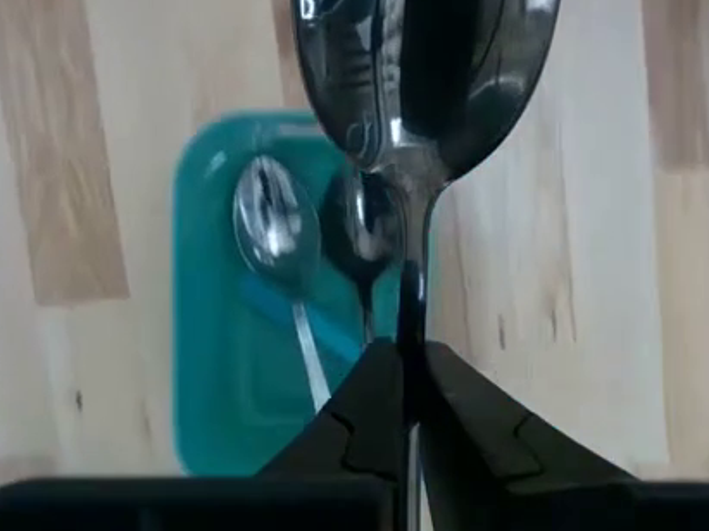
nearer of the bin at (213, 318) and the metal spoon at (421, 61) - The metal spoon
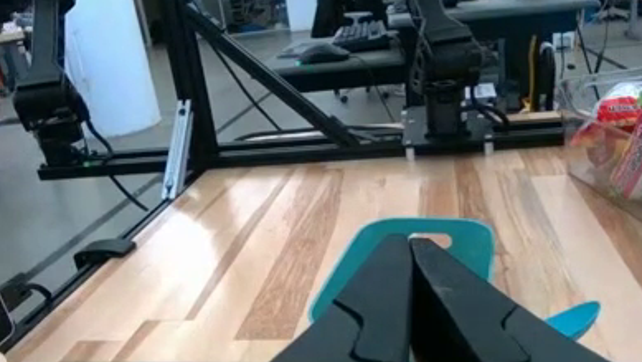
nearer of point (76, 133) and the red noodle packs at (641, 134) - The red noodle packs at (641, 134)
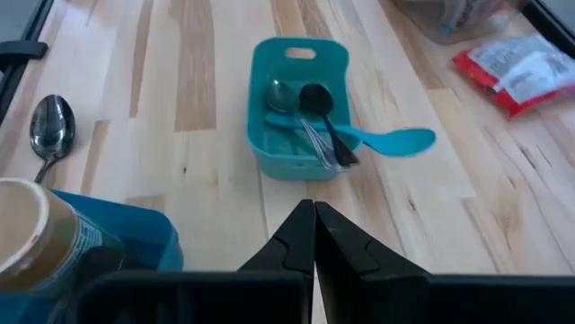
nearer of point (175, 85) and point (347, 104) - Point (347, 104)
